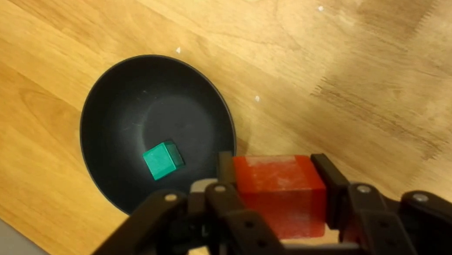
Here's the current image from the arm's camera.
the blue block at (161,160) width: 40mm
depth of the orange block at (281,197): 139mm
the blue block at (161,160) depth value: 364mm
